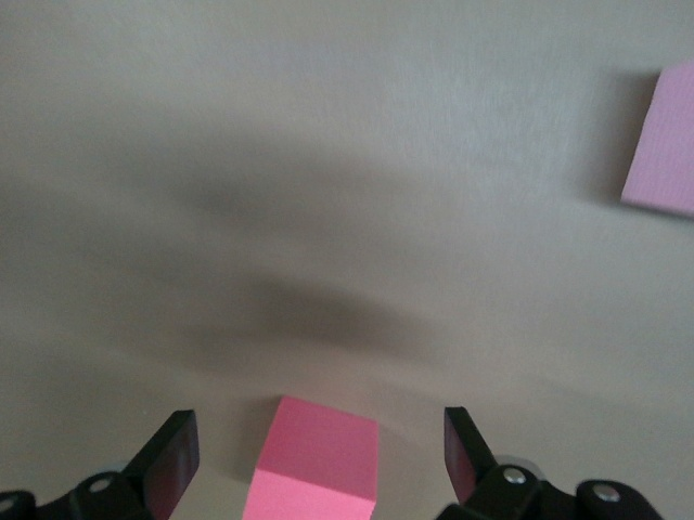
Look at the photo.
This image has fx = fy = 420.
<question>How far forward until the jaws are level with the pink block near (317, 468)? Round it. Answer in a sentence.</question>
<answer>Along where the gripper points, the separation between its tips and the pink block near (317, 468) is 3 cm.</answer>
<question>Please report the up or down distance, in the wrist camera image, between the gripper's pointing line and the pink block near (317, 468). Round it. Answer in a sentence.</question>
<answer>Aligning the fingers with the pink block near (317, 468), as seen in the wrist camera, takes a vertical move of 4 cm down.</answer>
